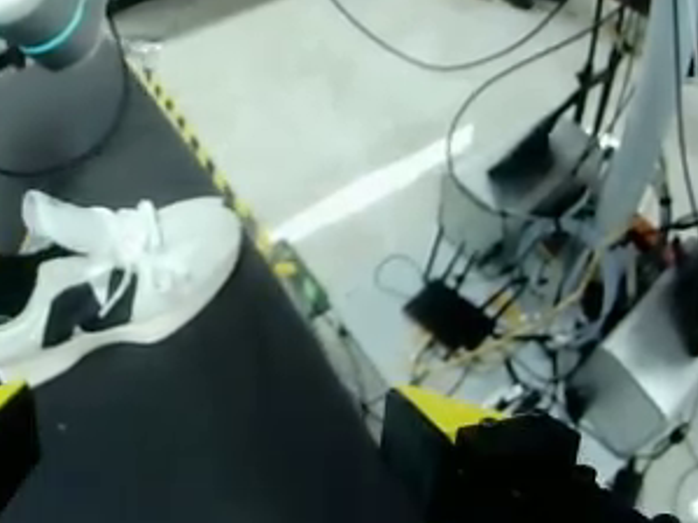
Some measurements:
<question>Checking: how far is the surface at <311, 82> from the surface at <180, 416>? I need it in m. Round it. Digits only.</question>
<answer>1.9</answer>
<question>What's the additional depth of the surface at <542, 1> compared with the surface at <325, 433>? I need it in m. Round it. Digits only.</question>
<answer>2.1</answer>
<question>Can you tell how far the surface at <180, 416> is from the camera? I need it in m. Round it. Digits only.</question>
<answer>0.4</answer>
<question>Find the distance between the surface at <225, 220> and the camera. I need it in m. Round it. Digits only.</question>
<answer>0.4</answer>
<question>Which is the more distant of the surface at <311, 82> and the surface at <8, 66>?</question>
<answer>surface at <8, 66></answer>
<question>what depth is the surface at <570, 26> at
I need it in m. Round it. Digits only.</question>
<answer>2.3</answer>
